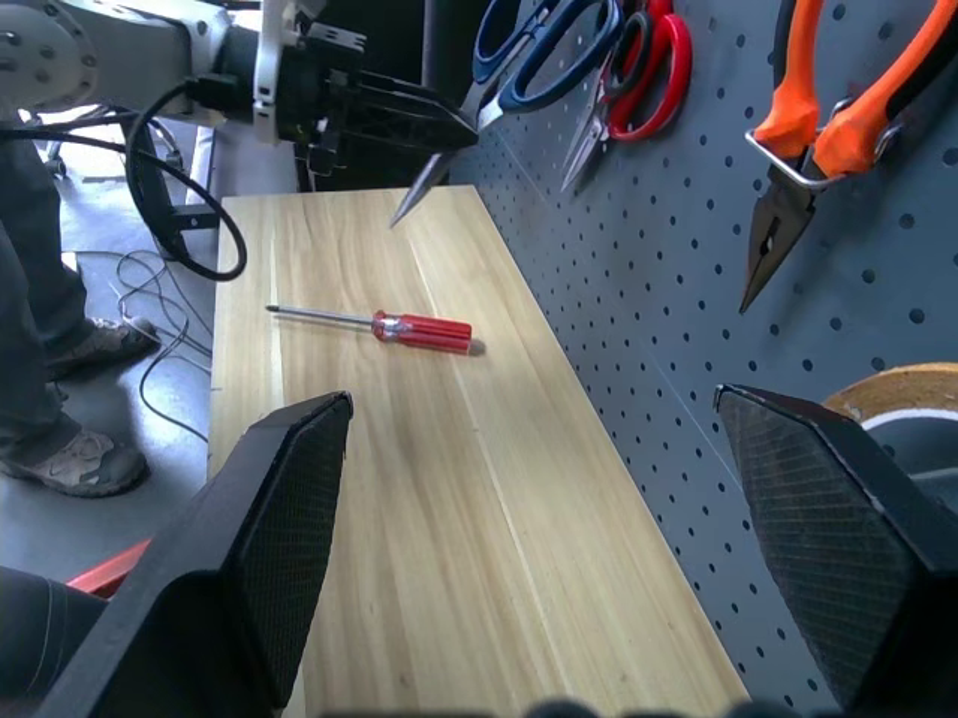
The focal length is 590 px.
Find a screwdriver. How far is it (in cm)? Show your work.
Position in the image: (424, 332)
Edges: (266, 308), (471, 339)
Apparent span = sqrt((471 - 266)^2 + (339 - 308)^2) = 207 px
True span: about 18.2 cm
Distance from the camera = focal length * true span / apparent span = 590 * 18.2 / 207 = 51.9 cm
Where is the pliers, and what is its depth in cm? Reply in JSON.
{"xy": [813, 157], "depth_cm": 21.5}
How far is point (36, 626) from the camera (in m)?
0.352
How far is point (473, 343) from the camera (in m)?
0.514
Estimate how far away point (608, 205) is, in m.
0.414
